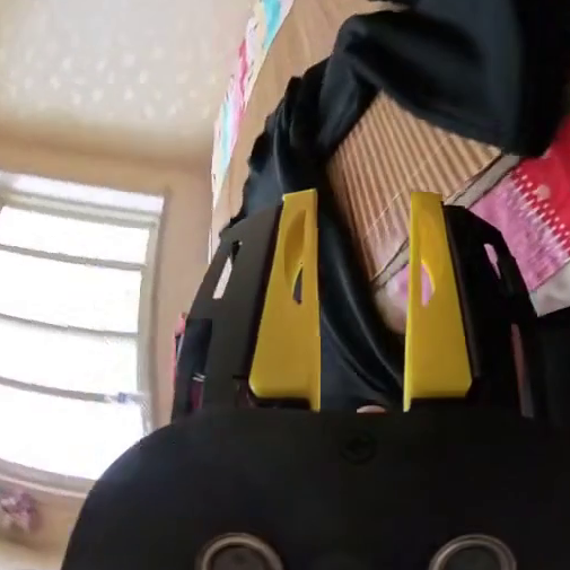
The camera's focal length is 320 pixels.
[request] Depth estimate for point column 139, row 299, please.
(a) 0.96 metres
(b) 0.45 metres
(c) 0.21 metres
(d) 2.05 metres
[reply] d
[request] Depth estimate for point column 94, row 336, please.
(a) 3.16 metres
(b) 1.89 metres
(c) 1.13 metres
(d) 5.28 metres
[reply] b
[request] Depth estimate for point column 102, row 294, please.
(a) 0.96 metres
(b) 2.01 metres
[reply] b
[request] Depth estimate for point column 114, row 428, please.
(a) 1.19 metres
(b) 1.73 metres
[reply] b
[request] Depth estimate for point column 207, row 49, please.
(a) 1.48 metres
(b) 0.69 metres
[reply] a
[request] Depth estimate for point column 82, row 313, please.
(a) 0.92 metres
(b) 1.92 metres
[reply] b
